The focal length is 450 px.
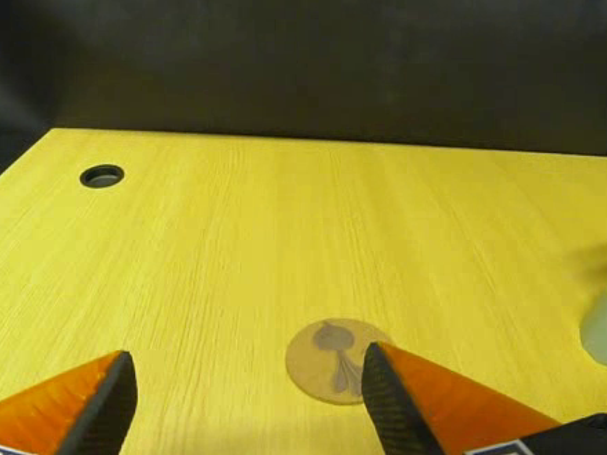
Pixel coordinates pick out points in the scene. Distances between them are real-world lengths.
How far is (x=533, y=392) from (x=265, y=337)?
0.222 metres

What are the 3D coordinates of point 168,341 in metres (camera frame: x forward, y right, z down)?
(0.309, -0.097, 0.099)

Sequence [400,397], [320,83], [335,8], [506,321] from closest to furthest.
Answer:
1. [400,397]
2. [506,321]
3. [335,8]
4. [320,83]

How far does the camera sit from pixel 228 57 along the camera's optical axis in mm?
504

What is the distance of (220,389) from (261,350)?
0.159 feet

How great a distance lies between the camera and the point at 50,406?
10.0cm

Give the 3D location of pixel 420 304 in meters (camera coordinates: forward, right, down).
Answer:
(0.383, 0.105, 0.080)

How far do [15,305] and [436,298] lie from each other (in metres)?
0.364

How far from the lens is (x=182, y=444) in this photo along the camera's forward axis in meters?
0.240

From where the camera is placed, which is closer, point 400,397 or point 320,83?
point 400,397

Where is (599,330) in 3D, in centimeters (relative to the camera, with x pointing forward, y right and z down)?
(32.3, 26.7, 11.4)

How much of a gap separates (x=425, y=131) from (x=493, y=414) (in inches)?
22.35

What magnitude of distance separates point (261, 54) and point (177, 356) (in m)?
0.411

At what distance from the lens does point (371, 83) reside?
0.553 metres

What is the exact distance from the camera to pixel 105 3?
16.88 inches

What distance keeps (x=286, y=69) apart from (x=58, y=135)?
33.7 cm

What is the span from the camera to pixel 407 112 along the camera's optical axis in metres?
0.591

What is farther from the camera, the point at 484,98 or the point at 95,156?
the point at 484,98

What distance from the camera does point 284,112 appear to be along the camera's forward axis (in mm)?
569

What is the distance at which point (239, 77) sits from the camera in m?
0.527

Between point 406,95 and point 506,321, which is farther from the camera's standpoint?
point 406,95

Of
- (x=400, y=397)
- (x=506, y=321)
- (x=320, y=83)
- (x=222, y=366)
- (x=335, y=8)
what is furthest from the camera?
(x=320, y=83)

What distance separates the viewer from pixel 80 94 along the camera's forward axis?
0.512 metres
